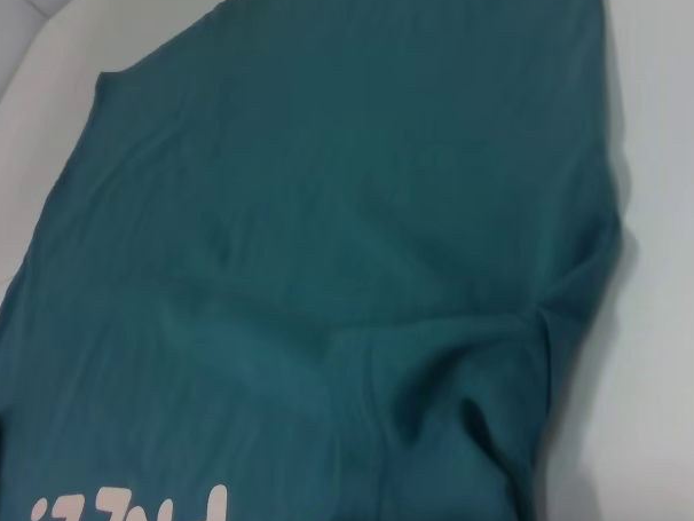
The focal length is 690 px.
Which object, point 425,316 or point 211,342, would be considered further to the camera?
point 211,342

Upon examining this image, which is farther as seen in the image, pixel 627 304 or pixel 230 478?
pixel 230 478

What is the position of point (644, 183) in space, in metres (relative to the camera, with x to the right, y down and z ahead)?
(0.112, -0.029, 0.264)

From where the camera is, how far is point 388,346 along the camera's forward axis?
29.5 cm

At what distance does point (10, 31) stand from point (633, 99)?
3.907 ft

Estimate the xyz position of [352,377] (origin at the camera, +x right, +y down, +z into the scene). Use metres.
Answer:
(0.002, 0.050, 0.299)

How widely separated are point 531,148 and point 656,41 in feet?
0.22

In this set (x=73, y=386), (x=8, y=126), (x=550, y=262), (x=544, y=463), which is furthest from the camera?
(x=8, y=126)

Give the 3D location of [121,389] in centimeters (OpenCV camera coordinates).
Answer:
(-13.4, 7.7, 41.7)

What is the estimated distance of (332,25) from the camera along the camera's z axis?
1.633ft

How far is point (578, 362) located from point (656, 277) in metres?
0.04

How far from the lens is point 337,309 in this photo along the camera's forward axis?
12.99 inches

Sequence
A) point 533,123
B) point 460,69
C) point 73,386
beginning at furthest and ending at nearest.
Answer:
point 73,386
point 460,69
point 533,123

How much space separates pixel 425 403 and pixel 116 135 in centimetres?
50.2

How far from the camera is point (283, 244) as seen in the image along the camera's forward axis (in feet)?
1.28

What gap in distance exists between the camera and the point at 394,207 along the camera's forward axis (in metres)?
0.34

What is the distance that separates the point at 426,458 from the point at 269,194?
0.737 feet

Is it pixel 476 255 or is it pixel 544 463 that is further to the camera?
pixel 476 255

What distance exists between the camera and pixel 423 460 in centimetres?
25.3

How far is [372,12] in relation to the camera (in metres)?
0.47

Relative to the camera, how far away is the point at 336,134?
1.366 feet

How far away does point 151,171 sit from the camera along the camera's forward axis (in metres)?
0.57

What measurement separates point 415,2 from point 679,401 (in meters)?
0.31
